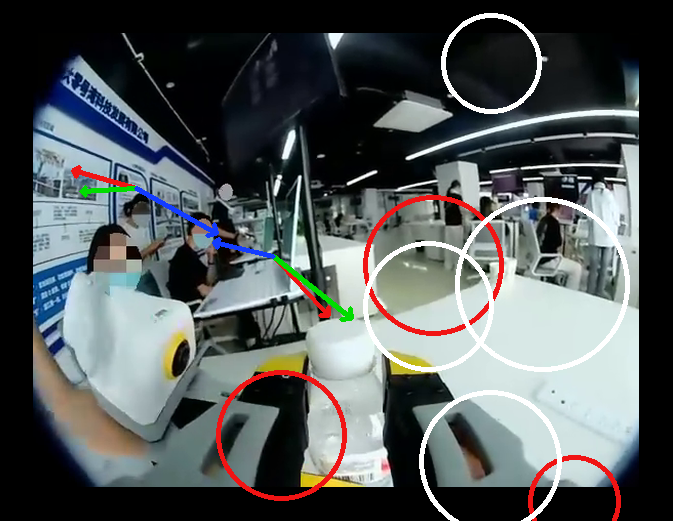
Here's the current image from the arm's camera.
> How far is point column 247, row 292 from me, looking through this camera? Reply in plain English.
Point column 247, row 292 lies at roughly 0.51 m from the camera.
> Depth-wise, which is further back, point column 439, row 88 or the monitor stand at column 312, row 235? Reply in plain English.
Given point column 439, row 88 and the monitor stand at column 312, row 235, the farther one from the lens is point column 439, row 88.
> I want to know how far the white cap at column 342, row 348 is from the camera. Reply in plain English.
The camera sees the white cap at column 342, row 348 at a depth of 0.09 m.
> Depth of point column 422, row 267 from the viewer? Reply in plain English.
Relative to the camera, point column 422, row 267 sits at a depth of 3.79 m.
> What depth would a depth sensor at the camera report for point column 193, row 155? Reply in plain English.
Point column 193, row 155 sits 3.05 m from the camera.
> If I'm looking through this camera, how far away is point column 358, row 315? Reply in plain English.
Relative to the camera, point column 358, row 315 sits at a depth of 2.08 m.
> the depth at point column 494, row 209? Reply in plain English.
From the lens, point column 494, row 209 is about 2.17 m away.
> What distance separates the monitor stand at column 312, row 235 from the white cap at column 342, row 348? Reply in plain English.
As the crow flies, the monitor stand at column 312, row 235 to the white cap at column 342, row 348 is 0.52 m.
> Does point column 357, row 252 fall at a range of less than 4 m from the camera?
yes
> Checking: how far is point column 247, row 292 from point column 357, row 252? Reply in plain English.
Straight-line distance, point column 247, row 292 to point column 357, row 252: 1.51 m.
